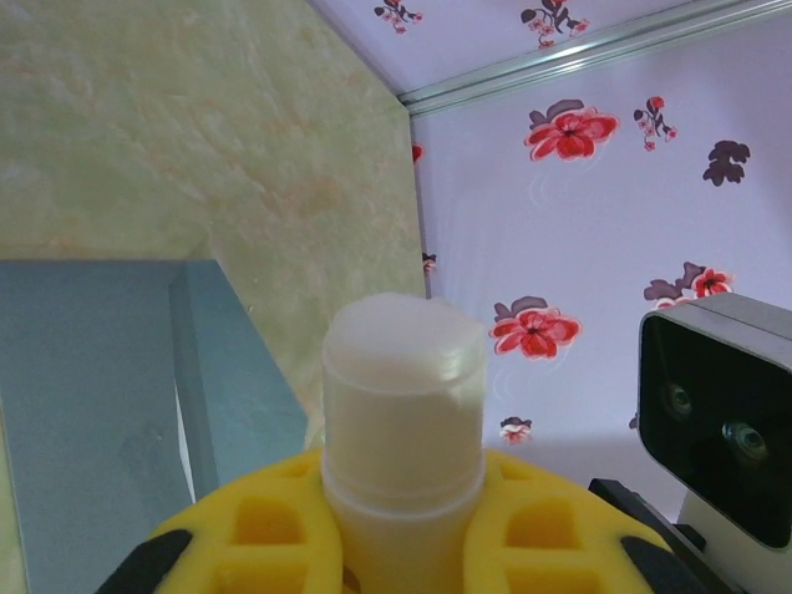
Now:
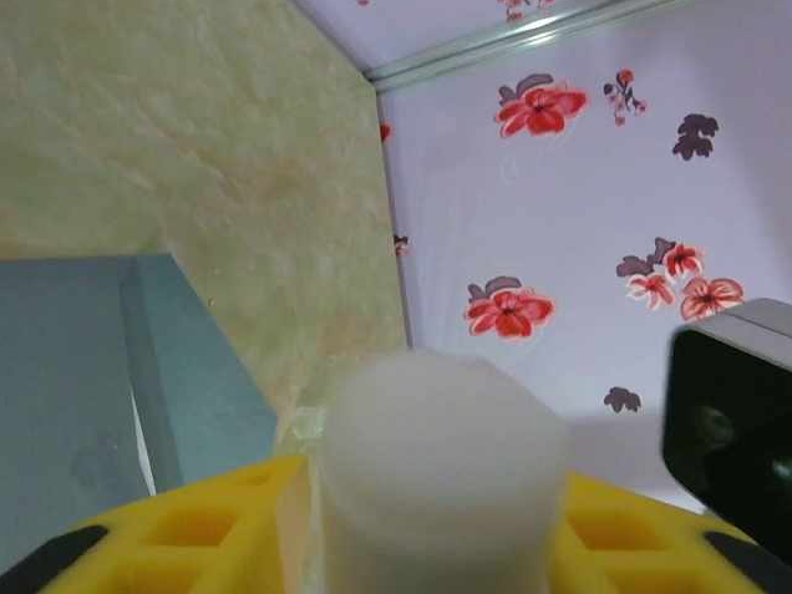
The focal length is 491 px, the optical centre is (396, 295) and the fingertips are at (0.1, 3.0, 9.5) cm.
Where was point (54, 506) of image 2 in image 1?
[104, 488]
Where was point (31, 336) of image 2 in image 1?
[92, 330]
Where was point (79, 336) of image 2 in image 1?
[132, 333]
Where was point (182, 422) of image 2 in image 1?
[220, 419]
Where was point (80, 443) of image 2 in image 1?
[128, 432]
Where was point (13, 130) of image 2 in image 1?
[85, 144]
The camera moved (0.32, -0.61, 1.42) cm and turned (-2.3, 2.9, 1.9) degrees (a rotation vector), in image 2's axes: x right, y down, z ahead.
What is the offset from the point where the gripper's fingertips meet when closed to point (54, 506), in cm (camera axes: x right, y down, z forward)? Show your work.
Same point in image 1: (104, 488)
Lens distortion: small
Without the rotation = (104, 488) rotated by (2.3, -2.9, -1.9) degrees = (81, 481)
Parallax in x = 81 - 54 = 27 px
Pixels from centre = 81 - 396 = -315 px
Depth = (focal length * move right - pixels from centre * move ahead) / parallax = (491 * 0.32 - (-315) * 1.42) / 27 = (157.12 - (-447.3)) / 27 = 604.42 / 27 = 22.4 cm
Right of the camera: about -15.8 cm
Down from the camera: about 9.7 cm
Offset = (right, down, depth) - fingertips = (-15.8, 9.7, 22.4) - (0.1, 3.0, 9.5) = (-15.9, 6.7, 12.9) cm
Between the fingers? no
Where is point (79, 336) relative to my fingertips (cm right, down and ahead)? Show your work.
Same point in image 1: (132, 333)
Lens distortion: small, but there's too little parallax to triangulate reliably
Estimated depth: about 24.1 cm
Right of the camera: about -15.8 cm
Down from the camera: about 2.0 cm
Offset = (right, down, depth) - fingertips = (-15.8, 2.0, 24.1) - (0.1, 3.0, 9.5) = (-15.9, -1.0, 14.6) cm
Between the fingers? no
